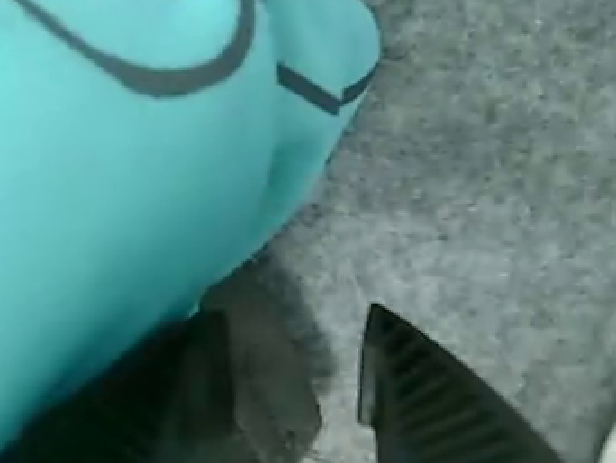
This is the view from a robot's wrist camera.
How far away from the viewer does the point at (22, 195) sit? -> 8.6 centimeters.
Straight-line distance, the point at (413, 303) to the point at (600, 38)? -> 6.3 centimeters.
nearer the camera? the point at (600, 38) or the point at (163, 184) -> The point at (163, 184).
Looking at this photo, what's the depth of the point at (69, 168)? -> 9.0 centimeters.
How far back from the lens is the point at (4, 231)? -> 8.5 centimeters.
